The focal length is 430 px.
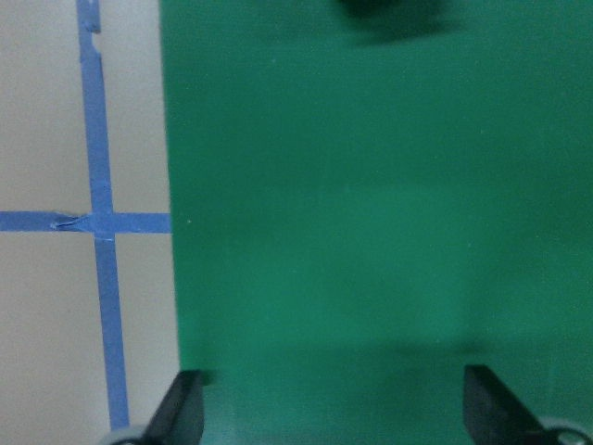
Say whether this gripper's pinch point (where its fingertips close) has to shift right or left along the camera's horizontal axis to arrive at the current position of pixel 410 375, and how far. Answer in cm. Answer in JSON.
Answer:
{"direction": "right", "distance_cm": 2.8}

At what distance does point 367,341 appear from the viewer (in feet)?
0.495

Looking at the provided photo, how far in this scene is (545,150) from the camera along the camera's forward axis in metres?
0.141

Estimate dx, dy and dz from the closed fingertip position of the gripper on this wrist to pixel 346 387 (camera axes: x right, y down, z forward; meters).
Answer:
(0.005, 0.000, -0.006)

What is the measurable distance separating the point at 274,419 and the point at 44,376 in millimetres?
142

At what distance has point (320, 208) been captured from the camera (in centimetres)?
14.3

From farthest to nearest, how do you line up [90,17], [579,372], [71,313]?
[71,313], [90,17], [579,372]

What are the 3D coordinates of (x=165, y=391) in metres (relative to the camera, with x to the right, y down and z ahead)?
(-0.072, 0.091, 0.226)

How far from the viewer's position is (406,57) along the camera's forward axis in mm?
136

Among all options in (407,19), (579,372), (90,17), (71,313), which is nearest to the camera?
(407,19)

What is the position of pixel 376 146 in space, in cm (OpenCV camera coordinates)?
(2.4, -2.4, 14.0)

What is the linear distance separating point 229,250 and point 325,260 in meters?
0.033

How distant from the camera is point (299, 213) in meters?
0.143

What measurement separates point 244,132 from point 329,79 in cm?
3.2

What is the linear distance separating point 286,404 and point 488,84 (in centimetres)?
12.9

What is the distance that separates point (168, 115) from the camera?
136 millimetres

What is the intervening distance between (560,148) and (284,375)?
121 mm

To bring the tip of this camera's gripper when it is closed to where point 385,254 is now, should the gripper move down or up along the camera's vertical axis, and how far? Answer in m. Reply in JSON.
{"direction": "up", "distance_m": 0.048}

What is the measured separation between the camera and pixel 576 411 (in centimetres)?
15.7

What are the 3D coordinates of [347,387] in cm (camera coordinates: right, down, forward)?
(1.7, 6.0, 15.4)

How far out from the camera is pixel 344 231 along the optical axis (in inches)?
5.68

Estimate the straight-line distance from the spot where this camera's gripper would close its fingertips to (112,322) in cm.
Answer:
12.3

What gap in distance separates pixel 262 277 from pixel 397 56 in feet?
0.277

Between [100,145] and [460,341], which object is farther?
[100,145]

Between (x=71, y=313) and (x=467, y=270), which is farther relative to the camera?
(x=71, y=313)

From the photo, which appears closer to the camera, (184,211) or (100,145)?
(184,211)

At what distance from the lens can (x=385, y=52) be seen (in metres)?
0.135
